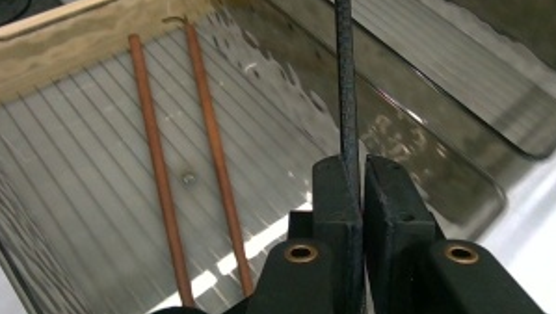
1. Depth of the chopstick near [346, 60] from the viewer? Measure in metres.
0.134
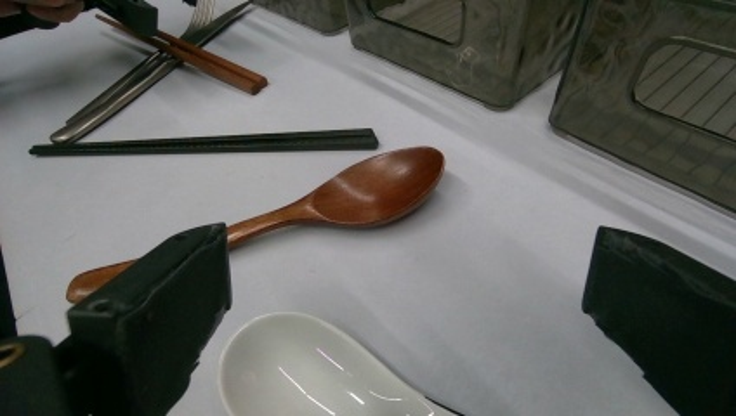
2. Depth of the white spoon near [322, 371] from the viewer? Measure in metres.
0.127
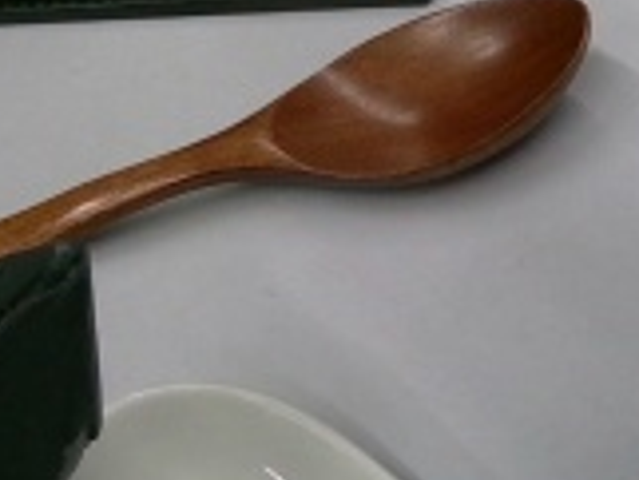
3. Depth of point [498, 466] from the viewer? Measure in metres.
0.132
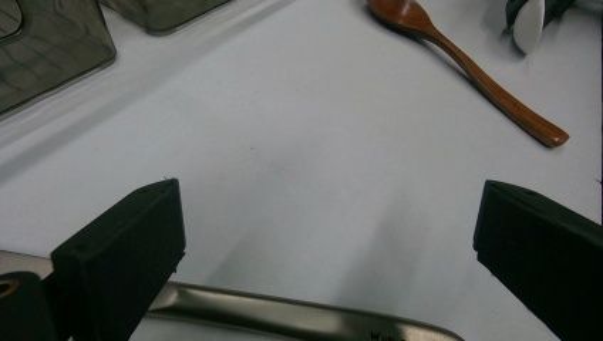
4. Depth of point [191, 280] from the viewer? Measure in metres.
0.113
